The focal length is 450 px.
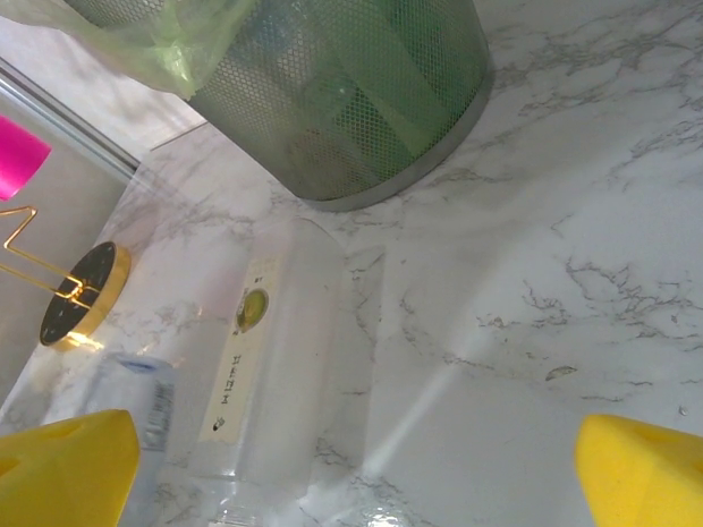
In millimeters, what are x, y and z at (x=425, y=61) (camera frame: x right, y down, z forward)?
(48, -131, 287)

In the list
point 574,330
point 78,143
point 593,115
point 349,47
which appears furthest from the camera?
point 78,143

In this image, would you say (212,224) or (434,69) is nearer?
(434,69)

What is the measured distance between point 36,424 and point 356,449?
1.446ft

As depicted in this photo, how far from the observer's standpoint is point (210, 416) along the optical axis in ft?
0.83

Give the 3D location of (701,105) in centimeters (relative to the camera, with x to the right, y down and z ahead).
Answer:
(19.2, -8.6, 24.2)

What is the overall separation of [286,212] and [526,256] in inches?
9.50

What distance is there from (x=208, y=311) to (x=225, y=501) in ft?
0.70

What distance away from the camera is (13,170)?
485mm

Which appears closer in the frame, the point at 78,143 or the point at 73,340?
the point at 73,340

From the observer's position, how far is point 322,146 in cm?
31.2

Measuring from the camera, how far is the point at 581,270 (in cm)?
23.3

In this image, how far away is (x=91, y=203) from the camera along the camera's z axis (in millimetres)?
781

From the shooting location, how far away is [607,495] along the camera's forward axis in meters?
0.08

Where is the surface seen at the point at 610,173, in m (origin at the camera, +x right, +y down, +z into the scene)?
(0.148, -0.051, 0.252)

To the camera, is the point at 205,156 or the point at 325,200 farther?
the point at 205,156

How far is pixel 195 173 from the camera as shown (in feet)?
2.01

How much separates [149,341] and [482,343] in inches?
13.73

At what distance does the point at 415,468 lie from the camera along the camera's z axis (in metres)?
0.23

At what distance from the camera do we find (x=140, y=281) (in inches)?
21.09

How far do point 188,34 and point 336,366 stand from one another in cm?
20.9

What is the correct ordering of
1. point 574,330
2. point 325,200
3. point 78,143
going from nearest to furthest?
point 574,330 < point 325,200 < point 78,143

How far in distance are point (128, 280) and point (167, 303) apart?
0.12 m
